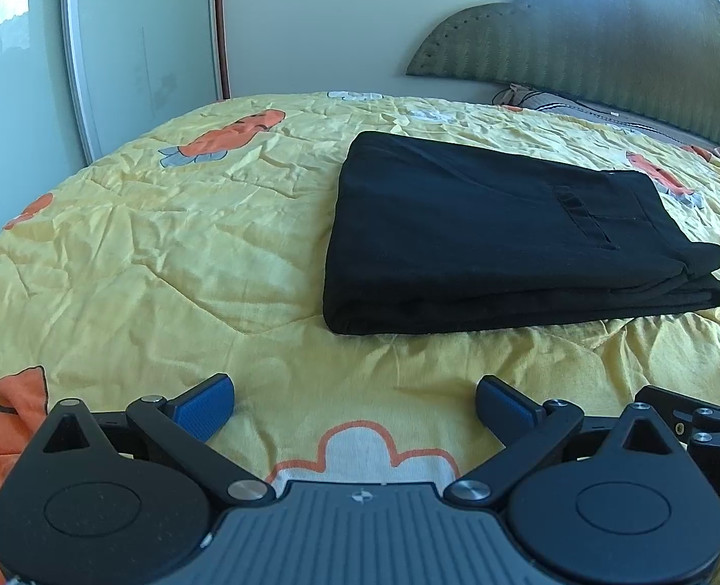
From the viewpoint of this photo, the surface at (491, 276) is 16.3 cm away.
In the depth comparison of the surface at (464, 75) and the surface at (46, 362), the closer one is the surface at (46, 362).
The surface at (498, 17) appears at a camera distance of 103.5 cm.
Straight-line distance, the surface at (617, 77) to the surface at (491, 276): 155.8 cm.
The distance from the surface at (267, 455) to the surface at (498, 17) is 148.5 cm.
